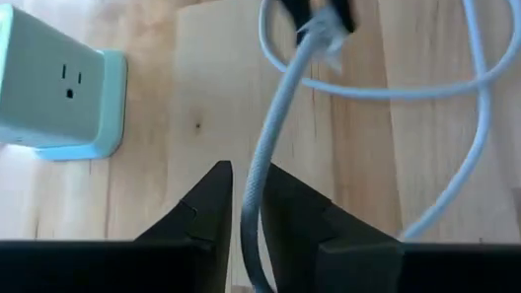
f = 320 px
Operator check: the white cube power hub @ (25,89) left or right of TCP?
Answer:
Confirmed: left.
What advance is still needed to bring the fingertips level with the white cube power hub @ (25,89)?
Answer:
0.068 m from the fingertips.
